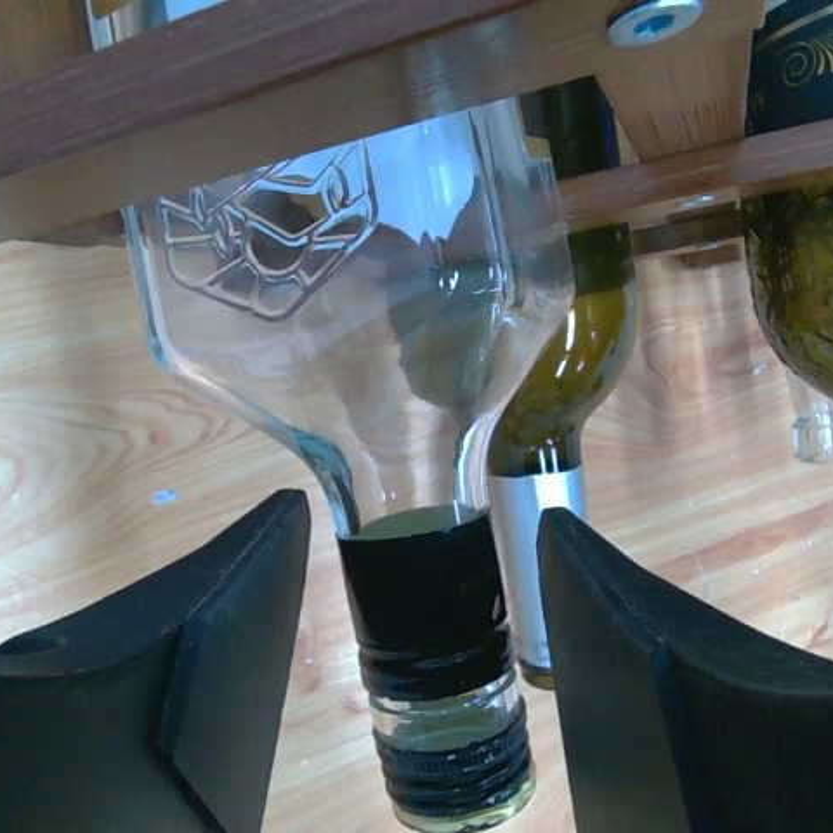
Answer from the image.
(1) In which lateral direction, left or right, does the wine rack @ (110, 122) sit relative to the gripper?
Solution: left
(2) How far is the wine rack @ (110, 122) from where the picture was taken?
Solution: around 73 millimeters
